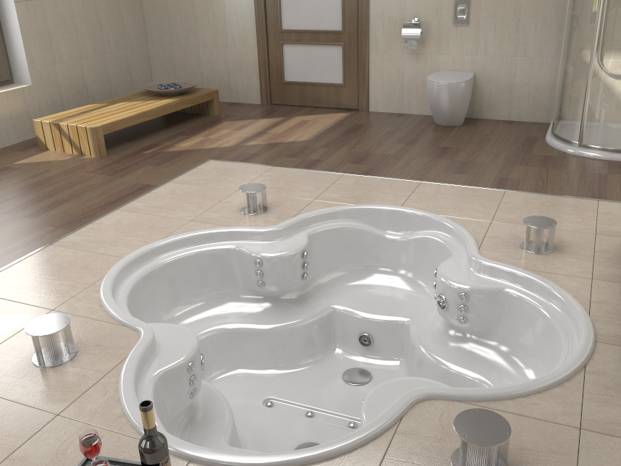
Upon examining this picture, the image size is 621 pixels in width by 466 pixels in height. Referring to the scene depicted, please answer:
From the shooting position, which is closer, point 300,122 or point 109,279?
point 109,279

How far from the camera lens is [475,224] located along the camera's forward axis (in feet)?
10.7

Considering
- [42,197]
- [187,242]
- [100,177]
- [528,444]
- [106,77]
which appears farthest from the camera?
[106,77]

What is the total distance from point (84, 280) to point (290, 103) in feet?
11.5

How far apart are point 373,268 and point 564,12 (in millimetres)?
2672

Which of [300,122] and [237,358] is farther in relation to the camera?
[300,122]

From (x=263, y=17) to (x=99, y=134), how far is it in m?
2.00

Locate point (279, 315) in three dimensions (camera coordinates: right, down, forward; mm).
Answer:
(-160, 422, 3264)

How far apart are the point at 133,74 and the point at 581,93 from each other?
160 inches

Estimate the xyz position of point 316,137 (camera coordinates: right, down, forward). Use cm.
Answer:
(5, -73, 491)

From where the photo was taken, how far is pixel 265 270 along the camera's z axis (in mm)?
3171

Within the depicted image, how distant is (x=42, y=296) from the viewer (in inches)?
107

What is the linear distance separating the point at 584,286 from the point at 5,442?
219 centimetres

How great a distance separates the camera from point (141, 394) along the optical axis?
7.08 ft

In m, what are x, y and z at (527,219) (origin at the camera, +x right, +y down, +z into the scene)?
(1.01, -0.06, 2.96)

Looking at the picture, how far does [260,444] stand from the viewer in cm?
276

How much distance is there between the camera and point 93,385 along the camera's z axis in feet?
7.01

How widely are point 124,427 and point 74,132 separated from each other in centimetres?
320

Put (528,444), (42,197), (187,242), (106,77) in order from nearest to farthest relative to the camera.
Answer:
(528,444), (187,242), (42,197), (106,77)

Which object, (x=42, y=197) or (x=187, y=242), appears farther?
(x=42, y=197)

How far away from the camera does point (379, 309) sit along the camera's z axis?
329cm

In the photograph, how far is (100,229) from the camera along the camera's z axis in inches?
133

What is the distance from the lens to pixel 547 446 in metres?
1.79
